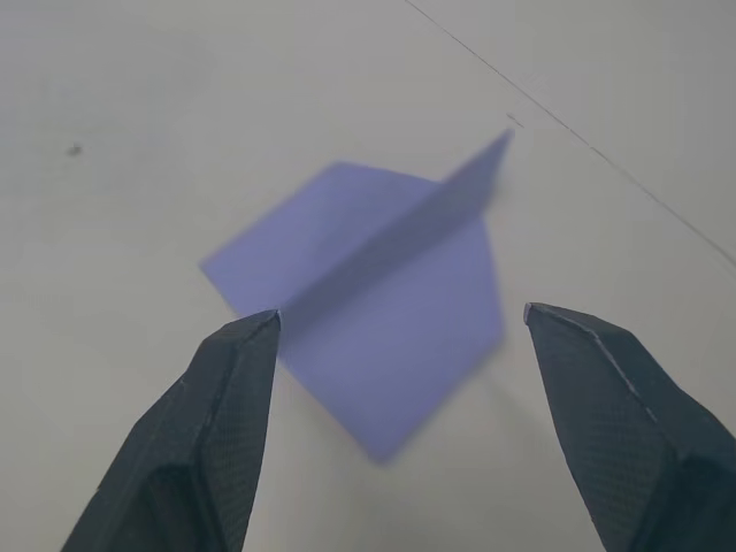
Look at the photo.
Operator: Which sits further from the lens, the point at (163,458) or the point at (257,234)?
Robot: point at (257,234)
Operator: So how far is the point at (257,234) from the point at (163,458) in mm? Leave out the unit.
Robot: 145
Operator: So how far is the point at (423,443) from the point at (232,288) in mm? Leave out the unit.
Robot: 95
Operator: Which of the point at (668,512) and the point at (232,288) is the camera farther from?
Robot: point at (232,288)
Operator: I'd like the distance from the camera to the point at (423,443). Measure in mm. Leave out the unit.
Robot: 156
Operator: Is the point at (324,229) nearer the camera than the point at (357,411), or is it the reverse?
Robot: point at (357,411)
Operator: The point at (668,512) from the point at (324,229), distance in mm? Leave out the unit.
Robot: 157
